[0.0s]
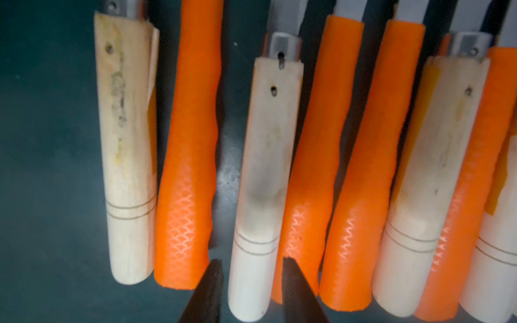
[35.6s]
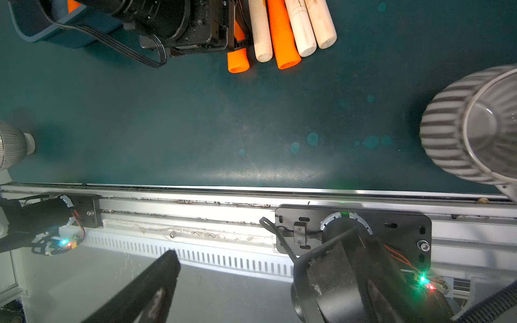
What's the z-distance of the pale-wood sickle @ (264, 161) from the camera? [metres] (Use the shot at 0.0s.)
0.101
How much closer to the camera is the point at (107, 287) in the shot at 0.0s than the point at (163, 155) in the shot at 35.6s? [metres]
0.173
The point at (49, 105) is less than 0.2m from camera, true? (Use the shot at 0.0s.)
Yes
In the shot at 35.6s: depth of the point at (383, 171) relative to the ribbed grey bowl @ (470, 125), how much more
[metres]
0.076
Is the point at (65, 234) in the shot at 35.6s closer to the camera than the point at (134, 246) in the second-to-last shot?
No
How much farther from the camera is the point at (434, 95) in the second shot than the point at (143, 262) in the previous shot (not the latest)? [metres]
0.088
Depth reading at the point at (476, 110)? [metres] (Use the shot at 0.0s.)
0.099
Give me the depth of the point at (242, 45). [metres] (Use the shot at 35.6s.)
0.249
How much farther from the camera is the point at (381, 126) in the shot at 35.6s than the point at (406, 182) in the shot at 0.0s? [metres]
0.116
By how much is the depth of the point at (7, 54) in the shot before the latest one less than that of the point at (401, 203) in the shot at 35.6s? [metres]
0.133
